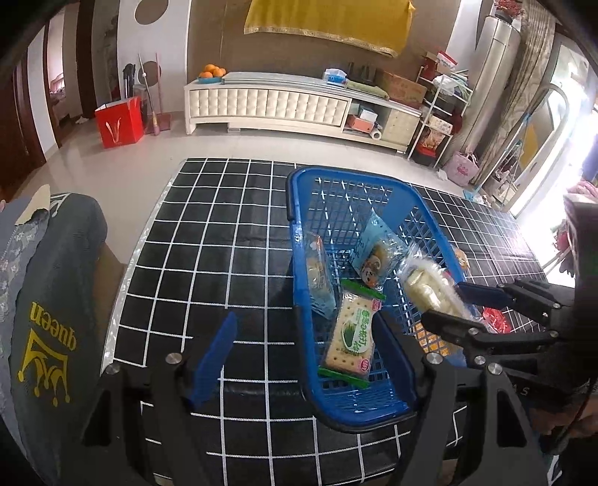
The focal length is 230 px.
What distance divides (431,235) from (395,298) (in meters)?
0.114

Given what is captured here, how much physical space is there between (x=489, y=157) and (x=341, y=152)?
1434 mm

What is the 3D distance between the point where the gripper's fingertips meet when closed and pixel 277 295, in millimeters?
173

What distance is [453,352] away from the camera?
12.7 cm

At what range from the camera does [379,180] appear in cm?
28.2

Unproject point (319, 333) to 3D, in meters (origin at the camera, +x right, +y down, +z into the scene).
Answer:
(0.021, 0.105, 0.275)

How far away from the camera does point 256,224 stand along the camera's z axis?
36.9 cm

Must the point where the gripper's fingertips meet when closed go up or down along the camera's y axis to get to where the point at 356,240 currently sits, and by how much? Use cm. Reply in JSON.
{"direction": "up", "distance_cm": 4.9}

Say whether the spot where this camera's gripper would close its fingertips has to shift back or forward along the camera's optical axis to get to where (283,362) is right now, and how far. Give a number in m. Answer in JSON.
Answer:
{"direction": "forward", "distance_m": 0.115}

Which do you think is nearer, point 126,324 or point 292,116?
point 126,324

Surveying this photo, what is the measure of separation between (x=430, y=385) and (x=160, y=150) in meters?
1.661

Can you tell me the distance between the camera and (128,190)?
954 millimetres

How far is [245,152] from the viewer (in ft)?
4.128

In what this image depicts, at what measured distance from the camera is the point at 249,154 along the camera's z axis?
1.248 m

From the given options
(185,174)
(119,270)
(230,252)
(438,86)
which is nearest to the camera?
(230,252)

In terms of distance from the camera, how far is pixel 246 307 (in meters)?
0.280

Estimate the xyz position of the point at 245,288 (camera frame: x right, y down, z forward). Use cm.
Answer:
(-7.5, 5.1, 29.7)

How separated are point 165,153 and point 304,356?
152.5 cm

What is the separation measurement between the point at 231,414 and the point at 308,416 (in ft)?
0.280

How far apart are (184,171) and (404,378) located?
51.1 centimetres

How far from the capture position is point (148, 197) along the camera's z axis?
94.0 centimetres

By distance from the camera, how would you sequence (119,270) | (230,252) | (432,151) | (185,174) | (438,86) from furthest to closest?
(432,151) → (438,86) → (119,270) → (185,174) → (230,252)

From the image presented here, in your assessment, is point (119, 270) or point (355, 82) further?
point (355, 82)

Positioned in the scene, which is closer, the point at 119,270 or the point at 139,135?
the point at 119,270

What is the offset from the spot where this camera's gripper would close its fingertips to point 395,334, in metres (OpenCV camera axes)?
(0.041, 0.002, -0.040)

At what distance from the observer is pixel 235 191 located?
1.338 ft

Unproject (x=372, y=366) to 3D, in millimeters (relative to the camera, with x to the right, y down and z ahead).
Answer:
(88, 146, 254)
